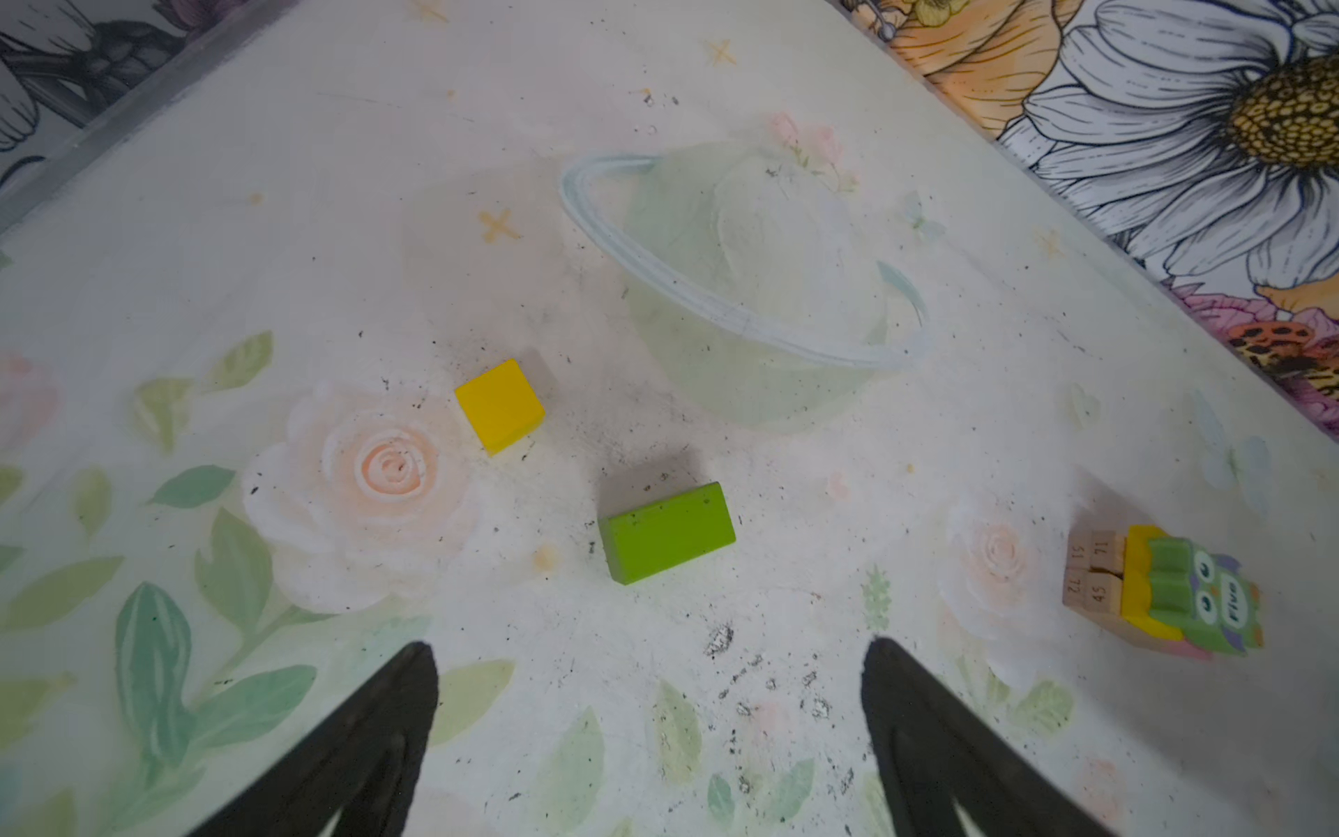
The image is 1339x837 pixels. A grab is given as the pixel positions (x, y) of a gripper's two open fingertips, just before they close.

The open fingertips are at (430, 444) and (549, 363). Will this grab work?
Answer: Yes

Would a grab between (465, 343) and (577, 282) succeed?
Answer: No

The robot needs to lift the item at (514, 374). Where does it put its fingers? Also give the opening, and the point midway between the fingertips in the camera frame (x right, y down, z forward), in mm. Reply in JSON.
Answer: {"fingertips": [[451, 444], [547, 388]], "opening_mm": 52, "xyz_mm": [-76, 6, 236]}

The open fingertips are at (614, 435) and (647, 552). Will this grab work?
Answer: No

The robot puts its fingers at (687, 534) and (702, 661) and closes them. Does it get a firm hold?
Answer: No

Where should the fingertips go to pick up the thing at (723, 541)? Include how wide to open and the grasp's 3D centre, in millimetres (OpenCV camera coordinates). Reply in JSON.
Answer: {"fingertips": [[645, 481], [674, 583]], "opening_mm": 52, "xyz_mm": [3, 63, 247]}

